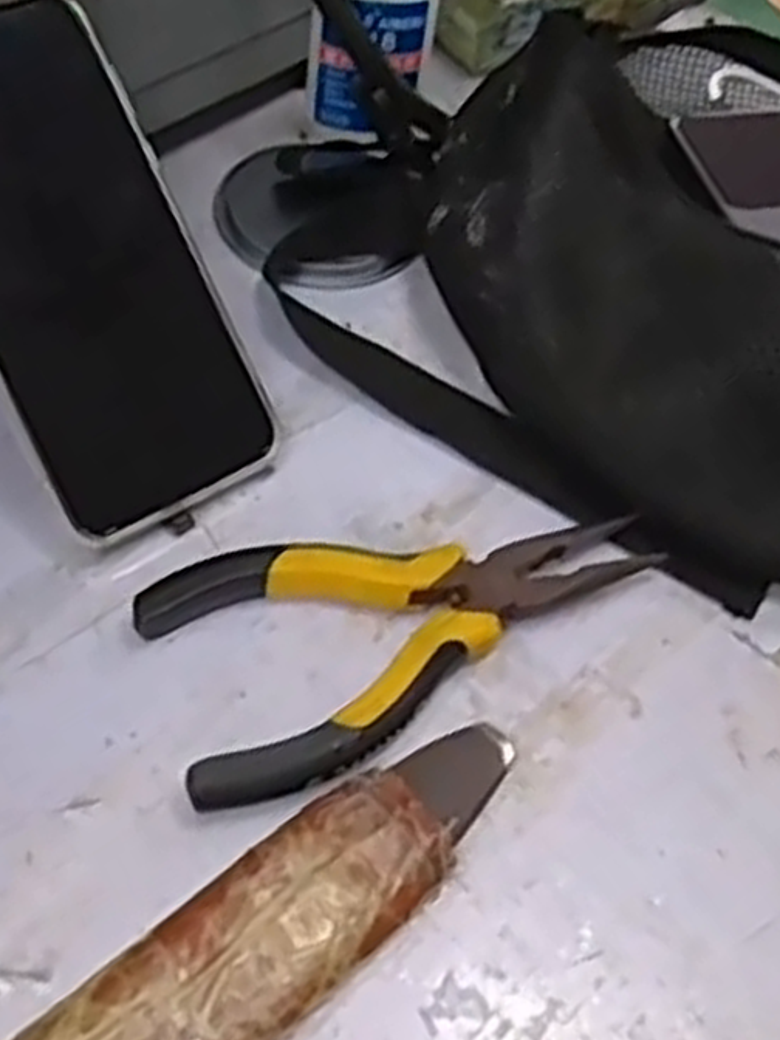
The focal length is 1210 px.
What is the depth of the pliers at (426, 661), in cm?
34.9
